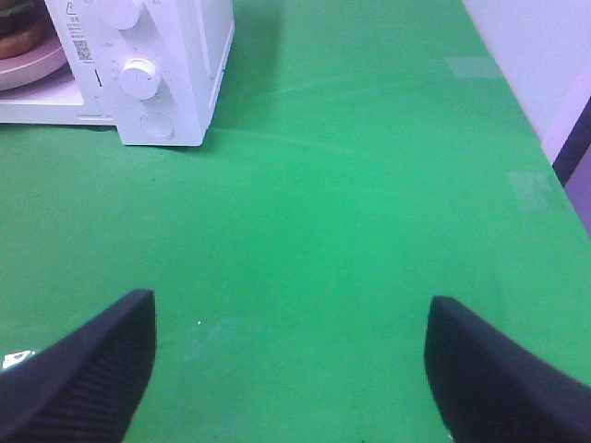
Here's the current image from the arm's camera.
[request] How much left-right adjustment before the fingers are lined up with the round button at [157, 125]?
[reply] 5.8 in to the left or so.
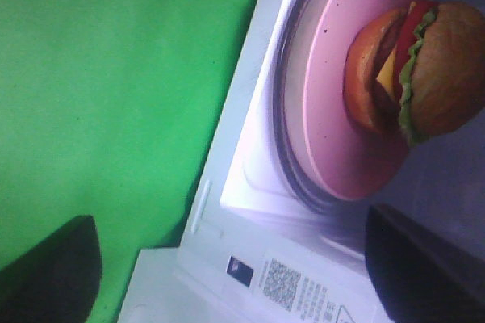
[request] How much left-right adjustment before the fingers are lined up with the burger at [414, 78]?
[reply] 5.2 in to the right or so.
